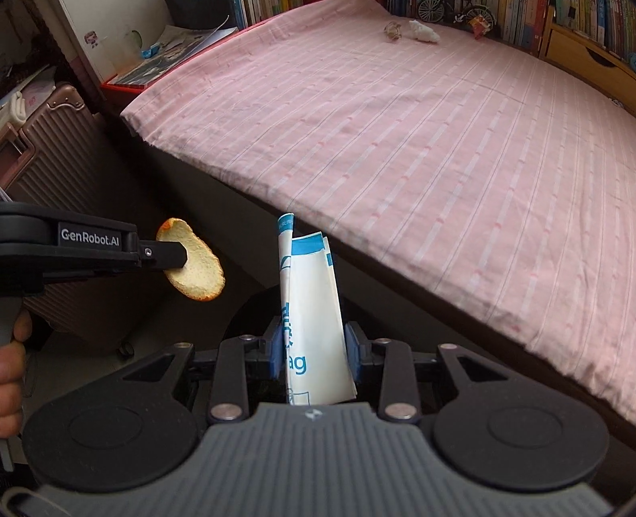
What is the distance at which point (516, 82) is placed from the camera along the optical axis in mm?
313

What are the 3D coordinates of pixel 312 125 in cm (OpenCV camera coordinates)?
(-0.5, -13.8, 29.1)

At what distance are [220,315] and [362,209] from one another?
0.777m

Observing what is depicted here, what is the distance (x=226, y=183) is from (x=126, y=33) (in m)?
0.536

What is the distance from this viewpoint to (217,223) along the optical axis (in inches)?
27.02

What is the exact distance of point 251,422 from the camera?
53mm

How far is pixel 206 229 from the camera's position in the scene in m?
0.850

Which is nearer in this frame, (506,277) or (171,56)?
(506,277)

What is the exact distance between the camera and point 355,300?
44.6 centimetres

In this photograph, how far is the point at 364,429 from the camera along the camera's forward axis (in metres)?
0.052

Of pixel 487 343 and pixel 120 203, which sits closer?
pixel 487 343

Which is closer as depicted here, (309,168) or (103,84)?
(309,168)

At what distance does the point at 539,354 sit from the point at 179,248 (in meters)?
0.257

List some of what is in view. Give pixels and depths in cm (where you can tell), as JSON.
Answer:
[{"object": "orange peel", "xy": [196, 266], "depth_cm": 20.3}, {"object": "red box", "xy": [121, 93], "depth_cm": 38.5}, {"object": "crumpled white tissue", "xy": [424, 31], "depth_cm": 37.5}, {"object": "small brownish scrap", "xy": [392, 29], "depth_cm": 38.3}, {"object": "ribbed pink suitcase", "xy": [57, 166]}, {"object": "pink striped bed", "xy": [438, 138], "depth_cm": 25.9}]

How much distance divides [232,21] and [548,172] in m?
0.580

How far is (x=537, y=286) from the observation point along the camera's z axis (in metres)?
0.177

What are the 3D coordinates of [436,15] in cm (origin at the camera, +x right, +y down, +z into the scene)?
(25.8, -51.9, 44.8)

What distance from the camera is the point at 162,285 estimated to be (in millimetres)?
883
